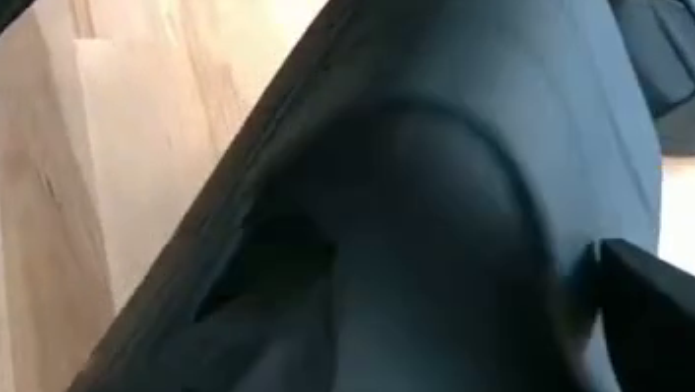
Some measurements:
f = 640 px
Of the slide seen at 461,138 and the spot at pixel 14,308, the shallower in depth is the slide seen at 461,138.
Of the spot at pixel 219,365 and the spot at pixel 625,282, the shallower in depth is the spot at pixel 219,365.
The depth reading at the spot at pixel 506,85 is 10.2 cm.
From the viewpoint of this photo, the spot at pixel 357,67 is 10.6 cm away.
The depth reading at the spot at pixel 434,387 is 9.8 cm.
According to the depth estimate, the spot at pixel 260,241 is 10.1 cm from the camera.
